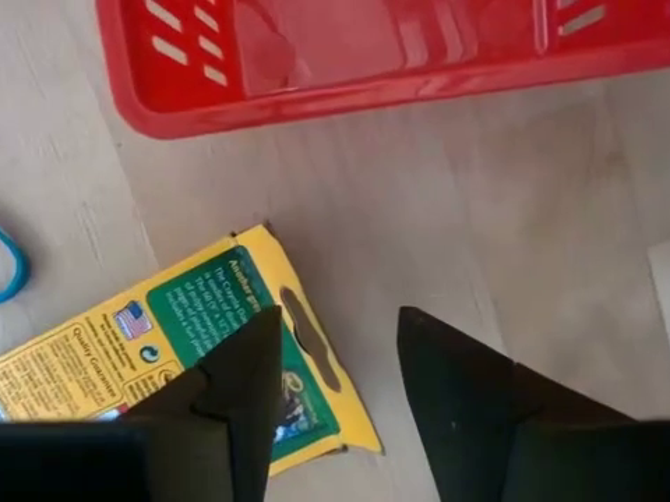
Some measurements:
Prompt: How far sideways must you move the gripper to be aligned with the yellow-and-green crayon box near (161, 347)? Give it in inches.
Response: The left/right gap between the gripper fingers and the yellow-and-green crayon box near (161, 347) measures 2.1 in left.

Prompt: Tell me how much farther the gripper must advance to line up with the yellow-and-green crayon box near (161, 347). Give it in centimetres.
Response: In the pointing direction, the distance still to close between the jaws and the yellow-and-green crayon box near (161, 347) is 1.8 cm.

